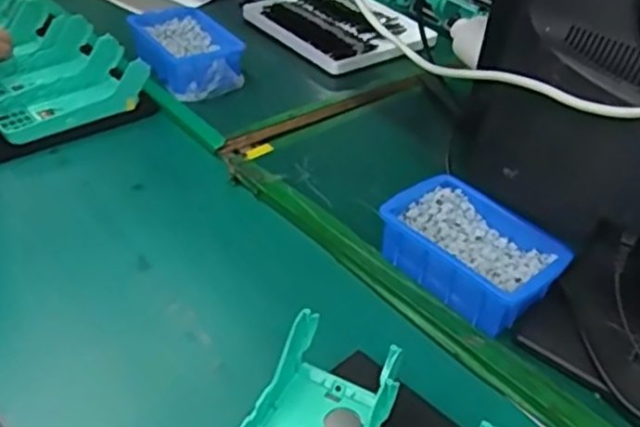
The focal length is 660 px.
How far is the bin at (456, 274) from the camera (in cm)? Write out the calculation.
Edges: (397, 193), (538, 299)
Physical span: about 15.6 cm
Span in pixels = sqrt((538 - 397)^2 + (299 - 193)^2) = 176 px
Depth = focal length * physical span / span in pixels = 660 * 15.6 / 176 = 58.5 cm
